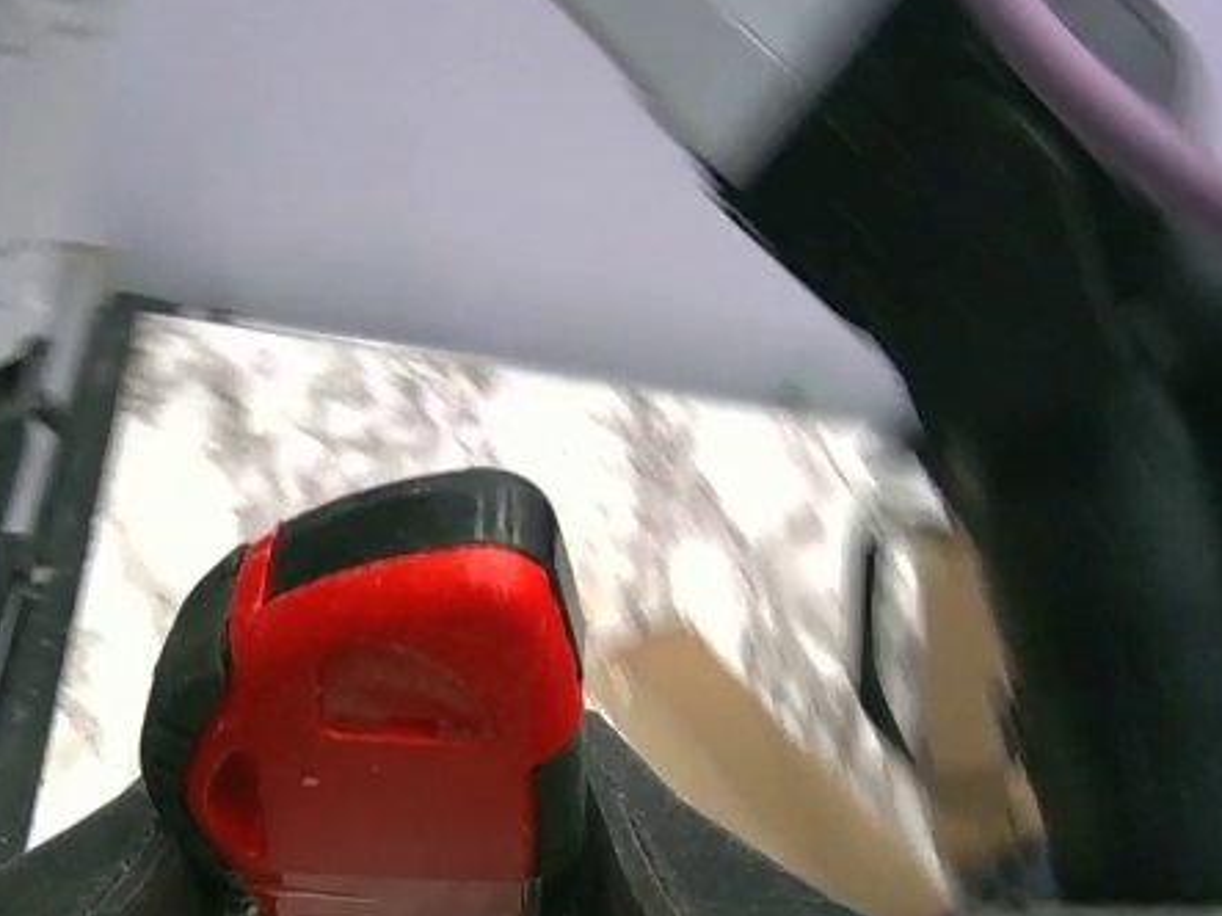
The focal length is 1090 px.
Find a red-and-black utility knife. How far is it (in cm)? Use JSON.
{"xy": [362, 738], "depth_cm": 8.5}
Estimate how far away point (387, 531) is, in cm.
7.9
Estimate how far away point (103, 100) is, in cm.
66.5
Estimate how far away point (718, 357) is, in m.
0.84
